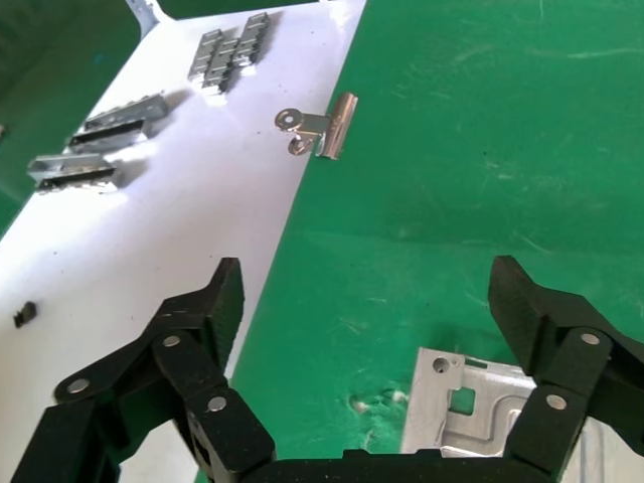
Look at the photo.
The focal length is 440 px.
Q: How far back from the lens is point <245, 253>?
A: 16.9in
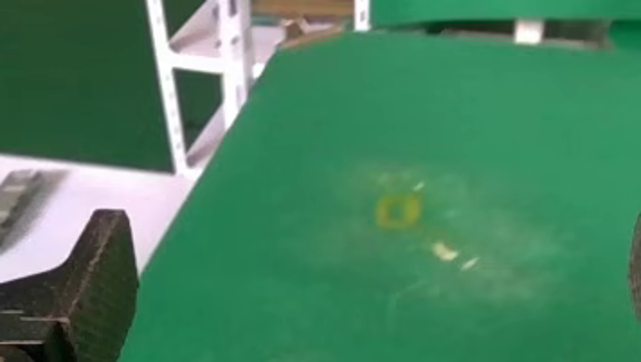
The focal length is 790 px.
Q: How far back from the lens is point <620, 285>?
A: 19.5in
